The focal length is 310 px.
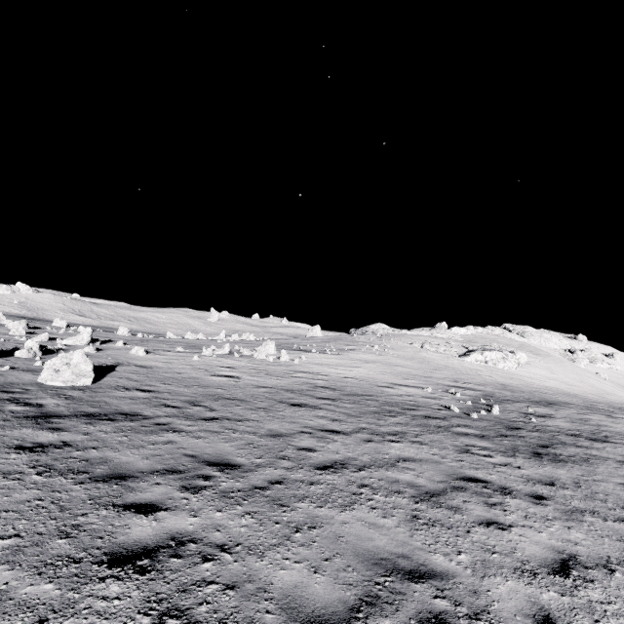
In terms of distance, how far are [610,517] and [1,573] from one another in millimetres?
9961

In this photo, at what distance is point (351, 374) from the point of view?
22594 millimetres

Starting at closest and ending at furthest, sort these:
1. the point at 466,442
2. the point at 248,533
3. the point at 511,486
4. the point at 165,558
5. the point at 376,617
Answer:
1. the point at 376,617
2. the point at 165,558
3. the point at 248,533
4. the point at 511,486
5. the point at 466,442

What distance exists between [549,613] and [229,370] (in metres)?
17.1

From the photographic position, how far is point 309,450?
25.7 ft

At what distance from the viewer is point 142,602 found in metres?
3.06

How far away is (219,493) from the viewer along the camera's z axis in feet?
17.3

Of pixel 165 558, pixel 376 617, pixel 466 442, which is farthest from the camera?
pixel 466 442

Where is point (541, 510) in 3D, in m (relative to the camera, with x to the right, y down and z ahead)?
(4.63, 4.00, 6.29)

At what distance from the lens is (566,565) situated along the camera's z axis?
182 inches

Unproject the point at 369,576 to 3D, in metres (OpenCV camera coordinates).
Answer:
(0.70, 3.25, 3.84)

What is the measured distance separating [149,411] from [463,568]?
8.59 meters

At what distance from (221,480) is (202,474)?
1.39ft

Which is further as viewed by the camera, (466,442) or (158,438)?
(466,442)

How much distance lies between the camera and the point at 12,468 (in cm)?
518

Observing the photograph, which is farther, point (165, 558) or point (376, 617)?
point (165, 558)

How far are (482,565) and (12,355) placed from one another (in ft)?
68.1

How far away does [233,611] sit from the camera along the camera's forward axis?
3092 mm

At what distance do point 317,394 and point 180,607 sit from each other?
12327 mm

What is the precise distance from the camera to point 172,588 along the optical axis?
327 centimetres

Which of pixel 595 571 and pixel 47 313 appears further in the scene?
pixel 47 313

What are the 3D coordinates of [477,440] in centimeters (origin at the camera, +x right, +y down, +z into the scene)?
(576, 447, 1088)

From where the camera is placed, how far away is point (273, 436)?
28.2 feet
